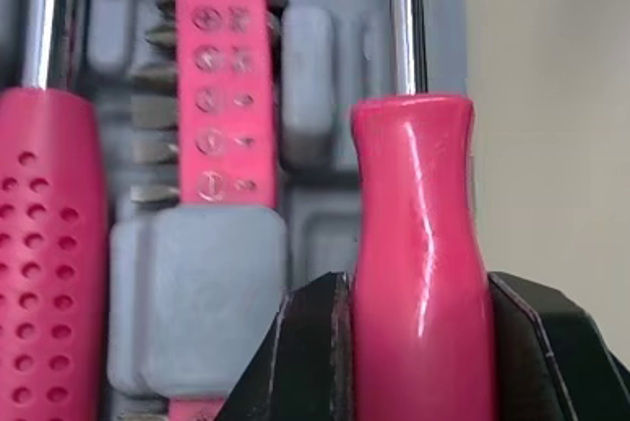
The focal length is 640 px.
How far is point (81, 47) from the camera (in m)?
0.107
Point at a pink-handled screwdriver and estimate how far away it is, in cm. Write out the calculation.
Location: (416, 173)
Endpoints: (352, 288), (487, 285)
Apparent size = √((487 - 352)² + (288 - 285)²) = 135 px
Physical size ≈ 1.9 cm
Depth = focal length · physical size / apparent size = 640 · 1.9 / 135 = 9.0 cm
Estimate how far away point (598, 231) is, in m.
0.129
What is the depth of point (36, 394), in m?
0.088
